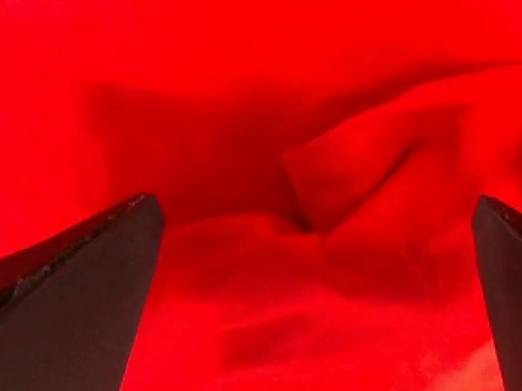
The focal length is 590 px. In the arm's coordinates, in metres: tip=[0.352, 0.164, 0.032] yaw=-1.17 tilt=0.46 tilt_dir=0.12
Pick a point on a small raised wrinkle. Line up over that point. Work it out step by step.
Small raised wrinkle: pixel (460, 151)
Where the gripper would land: (312, 193)
Error right in the picture ≈ 0.040 m
Error up in the picture ≈ 0.009 m
Picture right, in the arm's axes = (cos(yaw), sin(yaw)) = (cos(-1.17), sin(-1.17)) = (0.390, -0.921)
Picture up, in the arm's axes = (-sin(yaw), cos(yaw)) = (0.921, 0.390)
Move = error right · picture right + error up · picture up = 0.040 · (0.390, -0.921) + 0.009 · (0.921, 0.390) = (0.024, -0.033) m
Goal = tip + move = (0.352, 0.164) + (0.024, -0.033) = (0.376, 0.131) m
Distance to move = √(0.024² + (-0.033)²) = 0.041 m
Lined up already (within 0.02 m)? 0.041 ≥ 0.02, so no
